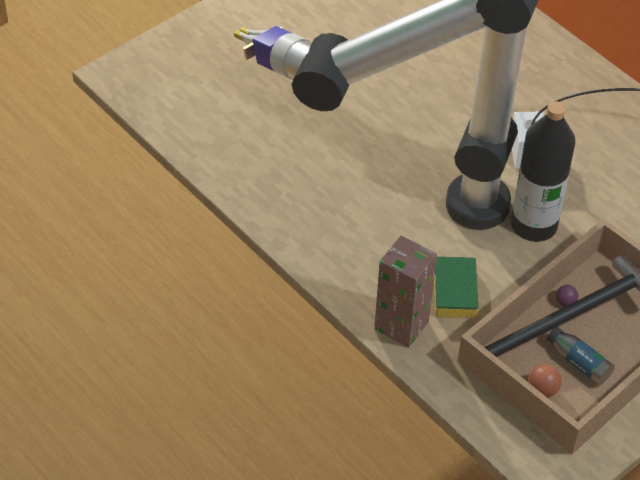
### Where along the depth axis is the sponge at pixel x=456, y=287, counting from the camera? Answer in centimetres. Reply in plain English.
The camera's distance to the sponge at pixel x=456, y=287 comes out to 291 cm.

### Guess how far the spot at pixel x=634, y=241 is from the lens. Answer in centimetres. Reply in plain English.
The spot at pixel x=634, y=241 sits 293 cm from the camera.

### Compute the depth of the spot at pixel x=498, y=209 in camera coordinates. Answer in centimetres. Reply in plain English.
The scene depth at the spot at pixel x=498, y=209 is 303 cm.

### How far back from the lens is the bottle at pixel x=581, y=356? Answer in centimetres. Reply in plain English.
Measured from the camera, the bottle at pixel x=581, y=356 is 281 cm away.

